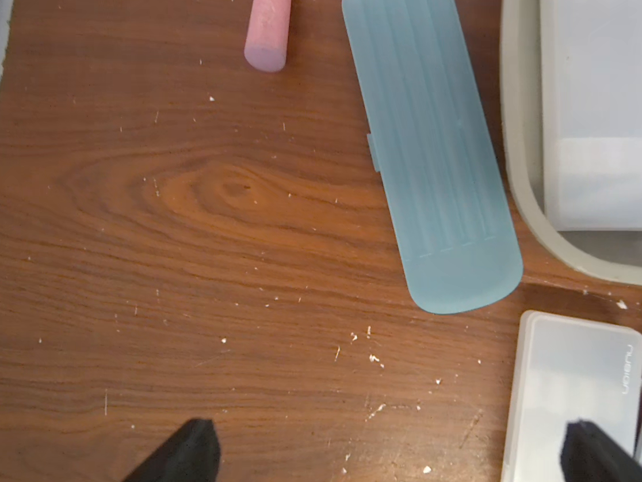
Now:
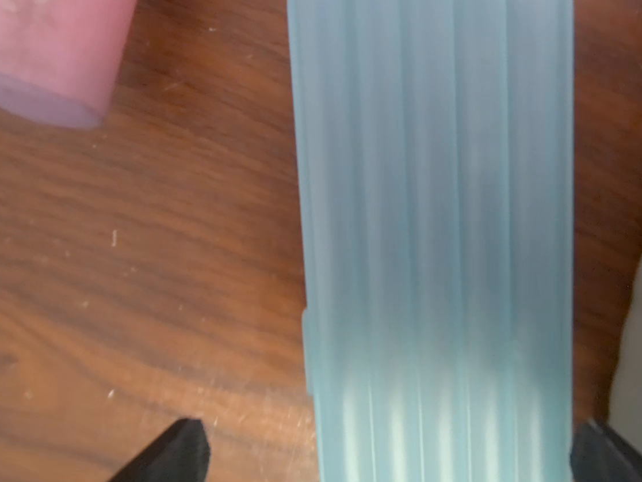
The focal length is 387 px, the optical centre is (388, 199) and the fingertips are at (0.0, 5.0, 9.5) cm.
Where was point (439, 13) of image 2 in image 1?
out of view
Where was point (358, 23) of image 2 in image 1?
[369, 11]
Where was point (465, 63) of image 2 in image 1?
[415, 23]
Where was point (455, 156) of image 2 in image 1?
[419, 59]
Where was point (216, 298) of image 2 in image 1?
[329, 143]
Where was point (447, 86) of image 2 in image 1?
[410, 33]
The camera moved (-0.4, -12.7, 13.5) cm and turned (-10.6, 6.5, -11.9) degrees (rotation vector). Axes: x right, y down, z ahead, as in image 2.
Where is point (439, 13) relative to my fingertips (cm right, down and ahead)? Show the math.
Same point in image 1: out of view, so can't triangulate
Estimated depth ≈ 10.6 cm
Right of the camera ≈ 1.4 cm
Down from the camera ≈ -4.8 cm
Offset = (right, down, depth) − fingertips = (1.4, -4.8, 10.6) − (0.0, 5.0, 9.5) = (1.4, -9.8, 1.1) cm
Is that point where the fingertips would close? no
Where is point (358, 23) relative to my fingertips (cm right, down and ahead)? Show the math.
Same point in image 1: (369, 11)
Lens distortion: small, but non-square pixels can throw off triangulation
Estimated depth ≈ 10.5 cm
Right of the camera ≈ -0.8 cm
Down from the camera ≈ -4.5 cm
Offset = (right, down, depth) − fingertips = (-0.8, -4.5, 10.5) − (0.0, 5.0, 9.5) = (-0.8, -9.5, 1.0) cm
Is that point where the fingertips would close? no
